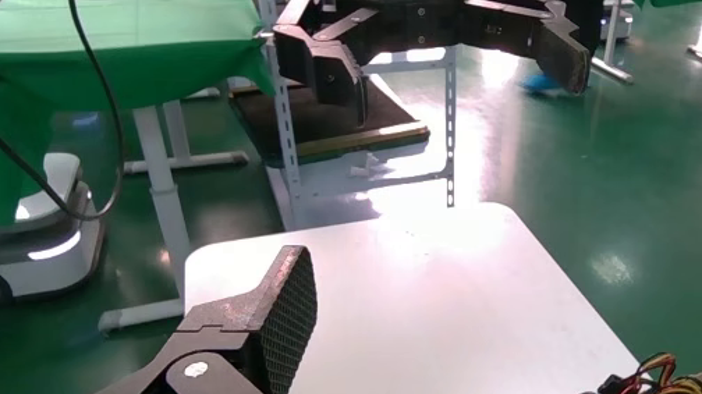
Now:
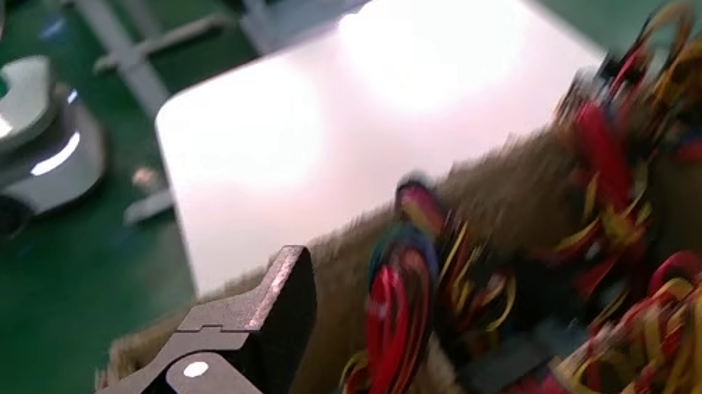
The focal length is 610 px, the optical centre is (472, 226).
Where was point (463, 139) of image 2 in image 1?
[457, 354]
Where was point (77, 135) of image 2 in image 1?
[80, 232]
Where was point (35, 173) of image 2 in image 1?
[30, 259]
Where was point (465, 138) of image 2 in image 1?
[460, 353]
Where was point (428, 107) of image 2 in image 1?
[432, 315]
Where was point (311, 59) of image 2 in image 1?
[334, 240]
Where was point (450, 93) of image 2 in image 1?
[454, 307]
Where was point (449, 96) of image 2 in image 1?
[452, 309]
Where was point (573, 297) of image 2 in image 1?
out of view
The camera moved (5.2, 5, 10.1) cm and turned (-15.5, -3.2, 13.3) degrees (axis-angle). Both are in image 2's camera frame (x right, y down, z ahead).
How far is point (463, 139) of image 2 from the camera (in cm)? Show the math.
Match in image 1: (457, 354)
Lens distortion: small
Without the rotation = (457, 354) rotated by (15.5, 3.2, -13.3) degrees = (501, 185)
Shift in y = 185 - 139 = 46 px
Pixels from centre = 185 - 226 = -41 px
Depth = (focal length * move down - pixels from centre * move ahead) / shift = (610 * 5 - (-41) * 10.1) / 46 = (3050 - (-414.1)) / 46 = 3464.1 / 46 = 75.3 cm
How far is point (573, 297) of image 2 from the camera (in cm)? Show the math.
Match in image 1: out of view, so can't triangulate
Depth by eye ~ 33.0 cm
